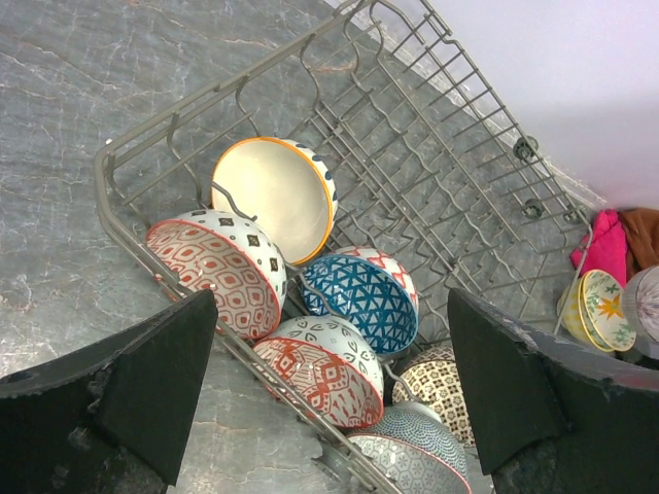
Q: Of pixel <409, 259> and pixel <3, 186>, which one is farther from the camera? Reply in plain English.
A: Of pixel <3, 186> and pixel <409, 259>, the more distant from the viewpoint is pixel <409, 259>.
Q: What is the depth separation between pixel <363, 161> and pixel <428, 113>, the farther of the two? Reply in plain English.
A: Subtracting the depth of pixel <363, 161> from that of pixel <428, 113> gives 8.5 cm.
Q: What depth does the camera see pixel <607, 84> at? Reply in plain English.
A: In camera coordinates, pixel <607, 84> has a depth of 54.4 cm.
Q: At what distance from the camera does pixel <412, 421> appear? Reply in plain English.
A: The camera sees pixel <412, 421> at a depth of 32.9 cm.
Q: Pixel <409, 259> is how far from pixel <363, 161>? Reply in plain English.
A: A straight line from pixel <363, 161> to pixel <409, 259> would be 13.4 cm long.
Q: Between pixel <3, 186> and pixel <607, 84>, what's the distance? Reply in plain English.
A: The segment joining pixel <3, 186> and pixel <607, 84> has a length of 69.2 cm.
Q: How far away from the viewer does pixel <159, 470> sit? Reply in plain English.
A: The photo places pixel <159, 470> at a depth of 10.6 cm.
